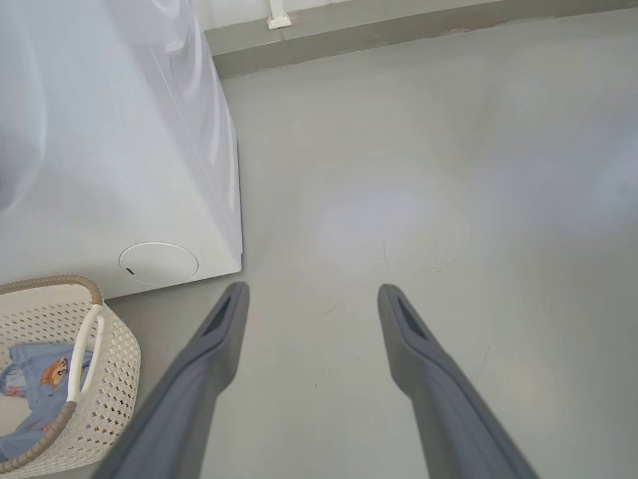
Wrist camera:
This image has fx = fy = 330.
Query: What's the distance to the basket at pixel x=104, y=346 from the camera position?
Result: 35.6 cm
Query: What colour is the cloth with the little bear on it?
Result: Light blue
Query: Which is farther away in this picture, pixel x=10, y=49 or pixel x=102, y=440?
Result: pixel x=102, y=440
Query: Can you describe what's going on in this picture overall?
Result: A two-fingered gripper is held open above a mostly bare, smooth floor. On the left stands a large appliance that looks like a washing machine, with a woven-look laundry basket in front of it holding some fabric. A raised ledge runs along the wall at the top.
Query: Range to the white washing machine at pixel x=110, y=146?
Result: 30.9 cm
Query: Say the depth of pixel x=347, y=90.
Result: 83.4 cm
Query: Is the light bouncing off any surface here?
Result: Yes, soft patches of light reflect off the shiny floor.
